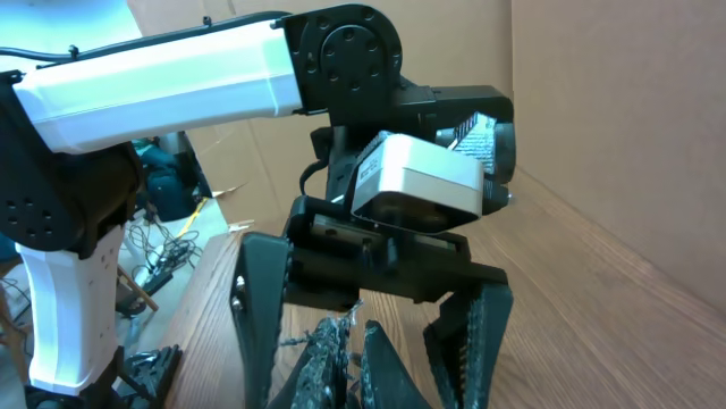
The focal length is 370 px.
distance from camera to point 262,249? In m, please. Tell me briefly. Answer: The camera is 0.159 metres from point 262,249.
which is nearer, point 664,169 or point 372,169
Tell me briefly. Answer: Point 372,169 is closest.
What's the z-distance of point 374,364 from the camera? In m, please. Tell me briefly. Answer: About 0.070 metres from the camera.
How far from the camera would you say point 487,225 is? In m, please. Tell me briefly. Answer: I'd estimate 0.724 metres.
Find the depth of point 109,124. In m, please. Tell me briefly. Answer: 0.244 metres.
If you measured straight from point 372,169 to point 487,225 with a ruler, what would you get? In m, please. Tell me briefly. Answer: About 0.628 metres, straight-line.
